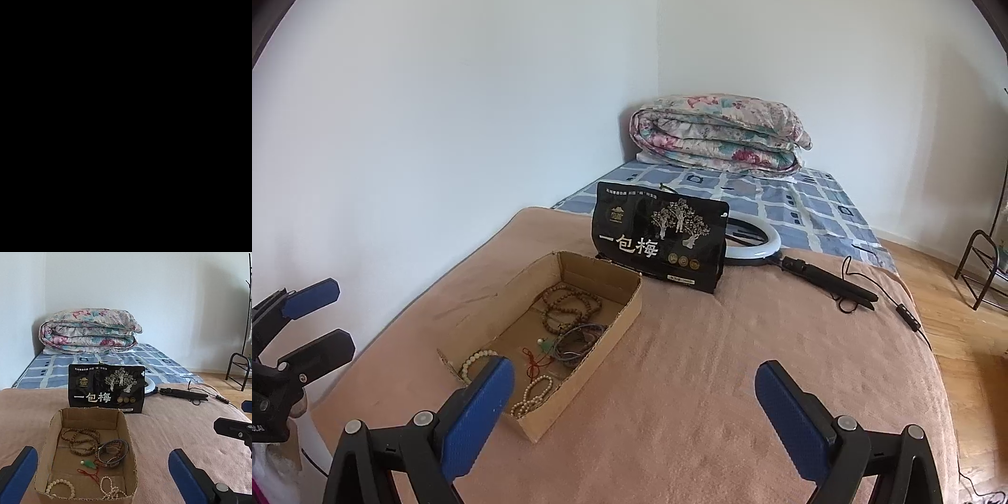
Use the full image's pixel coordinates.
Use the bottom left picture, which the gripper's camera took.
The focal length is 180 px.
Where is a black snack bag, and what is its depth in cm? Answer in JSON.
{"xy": [106, 393], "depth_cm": 55.2}
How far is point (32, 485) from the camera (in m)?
0.319
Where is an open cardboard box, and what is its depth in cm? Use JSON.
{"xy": [86, 500], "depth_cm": 24.3}
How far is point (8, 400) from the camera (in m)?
0.597
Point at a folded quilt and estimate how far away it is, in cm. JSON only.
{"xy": [89, 331], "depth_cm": 120.5}
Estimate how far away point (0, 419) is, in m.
0.505
